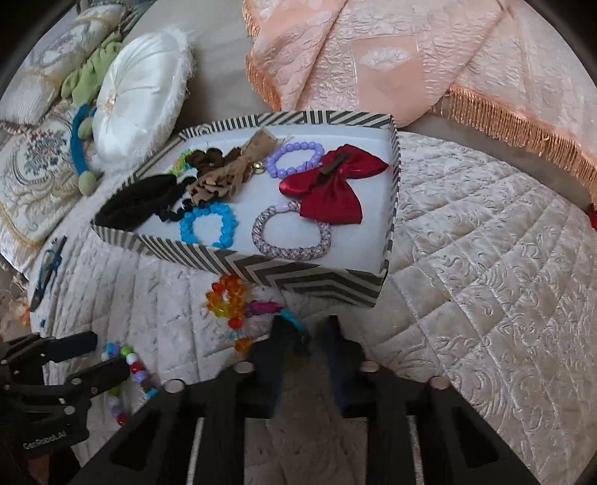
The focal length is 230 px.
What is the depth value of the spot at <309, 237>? 163 mm
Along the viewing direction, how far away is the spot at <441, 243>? 149 mm
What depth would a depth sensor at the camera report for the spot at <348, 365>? 81 mm
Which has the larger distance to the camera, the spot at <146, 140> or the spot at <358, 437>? The spot at <146, 140>
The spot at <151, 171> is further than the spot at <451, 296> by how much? 150 mm
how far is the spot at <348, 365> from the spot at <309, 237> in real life 101 mm
